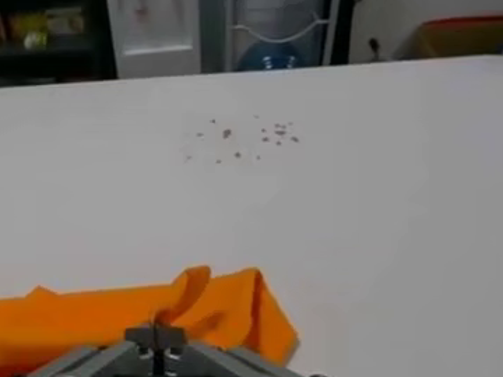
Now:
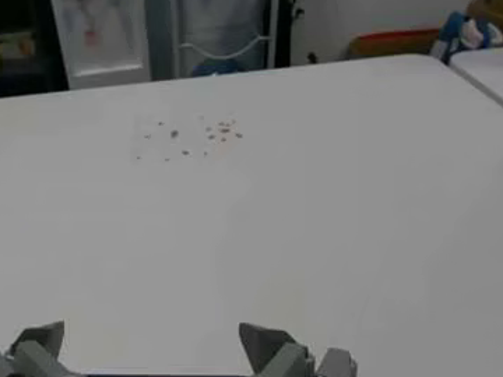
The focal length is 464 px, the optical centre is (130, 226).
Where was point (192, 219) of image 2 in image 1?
[241, 229]
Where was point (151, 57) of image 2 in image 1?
[202, 39]
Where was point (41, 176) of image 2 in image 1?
[89, 171]
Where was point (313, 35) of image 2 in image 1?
[377, 20]
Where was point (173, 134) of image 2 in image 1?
[226, 134]
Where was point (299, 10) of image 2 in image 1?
out of view
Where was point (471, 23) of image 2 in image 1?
out of view
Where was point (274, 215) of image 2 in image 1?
[329, 231]
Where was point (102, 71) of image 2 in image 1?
[151, 51]
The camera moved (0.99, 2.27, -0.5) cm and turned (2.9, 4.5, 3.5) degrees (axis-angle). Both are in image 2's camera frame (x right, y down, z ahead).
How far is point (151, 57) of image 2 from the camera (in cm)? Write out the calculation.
Match in image 1: (202, 39)
Lens distortion: small
With the camera's turn undone = (202, 39) rotated by (-2.9, -4.5, -3.5) degrees = (154, 64)
Shift in y = 64 − 57 = 7 px, too small to triangulate
Estimated depth ≈ 189.2 cm
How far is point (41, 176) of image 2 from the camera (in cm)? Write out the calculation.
Match in image 1: (89, 171)
Lens distortion: small
With the camera's turn undone = (89, 171) rotated by (-2.9, -4.5, -3.5) degrees = (50, 198)
Shift in y = 198 − 176 = 22 px
Pixels from centre = 198 − 226 = -28 px
Depth = (focal length × move down − pixels from centre × move ahead) ÷ shift = (464 × 2.27 − (-28) × (-0.5)) ÷ 22 = (1053.28 − 14) ÷ 22 = 1039.28 ÷ 22 = 47.2 cm
